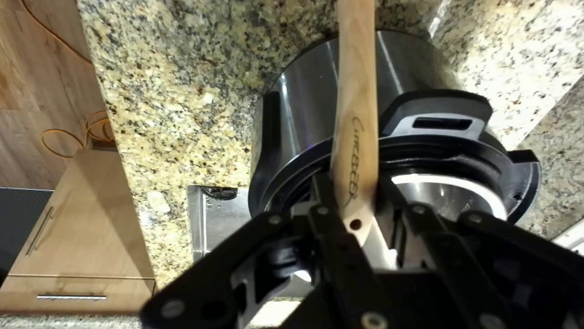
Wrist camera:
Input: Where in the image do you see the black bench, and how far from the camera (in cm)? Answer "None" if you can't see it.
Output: None
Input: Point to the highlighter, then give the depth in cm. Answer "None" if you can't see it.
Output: None
